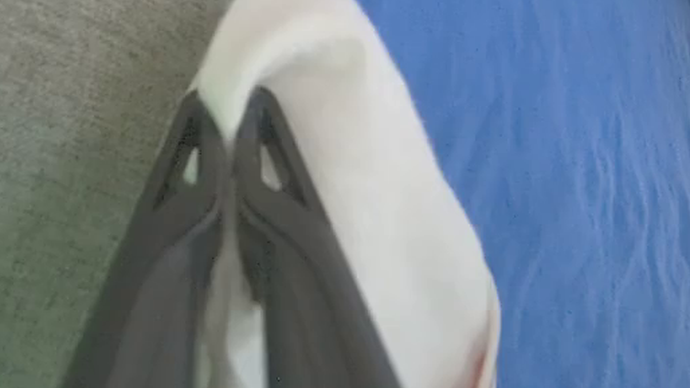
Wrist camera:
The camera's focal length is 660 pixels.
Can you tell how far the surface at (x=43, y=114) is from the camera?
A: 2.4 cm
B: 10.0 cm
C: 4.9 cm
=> B
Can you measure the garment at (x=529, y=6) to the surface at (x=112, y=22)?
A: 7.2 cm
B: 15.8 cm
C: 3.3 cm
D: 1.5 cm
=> B
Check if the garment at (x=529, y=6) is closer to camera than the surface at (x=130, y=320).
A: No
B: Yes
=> A
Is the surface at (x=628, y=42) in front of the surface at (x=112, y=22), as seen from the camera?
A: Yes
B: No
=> B
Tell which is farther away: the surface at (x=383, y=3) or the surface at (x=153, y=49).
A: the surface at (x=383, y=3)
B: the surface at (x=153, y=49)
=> A
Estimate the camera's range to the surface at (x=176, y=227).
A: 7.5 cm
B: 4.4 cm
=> A
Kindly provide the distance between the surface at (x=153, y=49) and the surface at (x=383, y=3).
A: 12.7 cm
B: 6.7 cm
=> B
